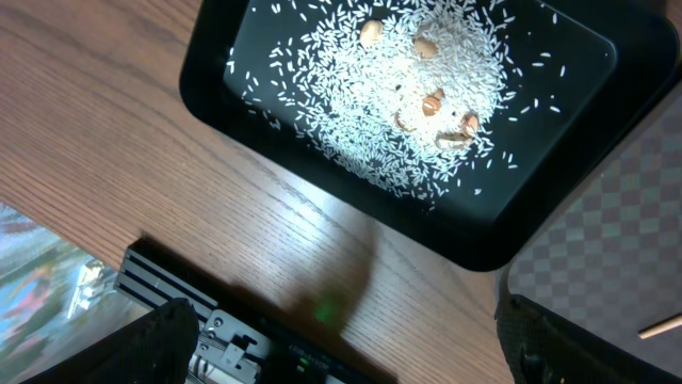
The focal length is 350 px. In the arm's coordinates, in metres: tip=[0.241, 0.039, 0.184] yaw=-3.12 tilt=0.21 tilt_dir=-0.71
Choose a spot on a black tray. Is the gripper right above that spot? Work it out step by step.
Black tray: pixel (614, 44)
Spot straight below the gripper: (380, 160)
Gap right in the image ≈ 0.148 m
Gap up in the image ≈ 0.086 m
Image right, in the arm's axes = (cos(yaw), sin(yaw)) = (cos(-3.12), sin(-3.12)) = (-1.000, -0.022)
Image up, in the arm's axes = (-sin(yaw), cos(yaw)) = (0.022, -1.000)
Move = gap right × image right + gap up × image up = 0.148 × (-1.000, -0.022) + 0.086 × (0.022, -1.000) = (-0.146, -0.089) m
Target = tip + move = (0.241, 0.039) + (-0.146, -0.089) = (0.095, -0.050) m
Distance to move = √((-0.146)² + (-0.089)²) = 0.171 m
Lined up (within 0.02 m)? 0.171 ≥ 0.02, so no
